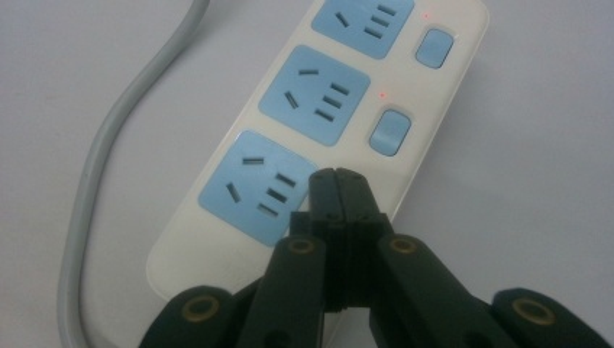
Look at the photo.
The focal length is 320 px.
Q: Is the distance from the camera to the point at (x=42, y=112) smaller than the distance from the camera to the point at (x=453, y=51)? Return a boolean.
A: false
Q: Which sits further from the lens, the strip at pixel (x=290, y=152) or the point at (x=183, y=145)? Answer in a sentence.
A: The more distant is the point at (x=183, y=145).
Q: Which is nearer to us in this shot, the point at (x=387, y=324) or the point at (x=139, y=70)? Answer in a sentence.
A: That would be the point at (x=387, y=324).
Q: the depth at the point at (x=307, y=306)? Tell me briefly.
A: Maybe 5.4 centimetres.
